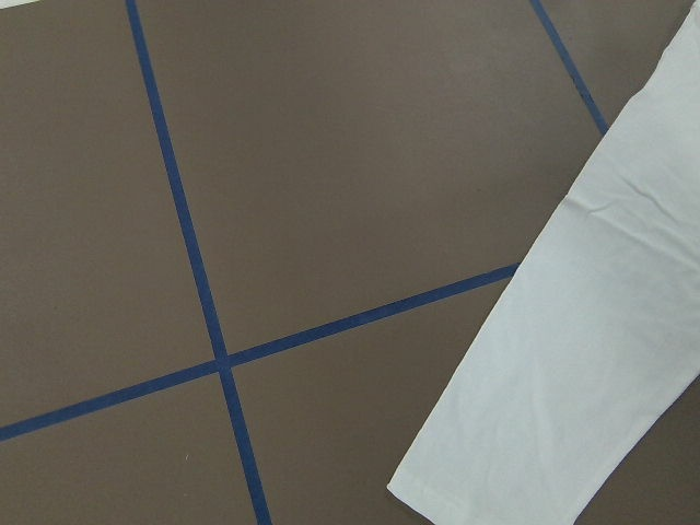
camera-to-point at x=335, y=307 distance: 425mm.
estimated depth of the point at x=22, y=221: 431mm.
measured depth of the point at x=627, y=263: 448mm.
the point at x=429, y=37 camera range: 511mm.
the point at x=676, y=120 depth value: 499mm.
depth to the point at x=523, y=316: 430mm.
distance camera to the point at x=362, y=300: 428mm.
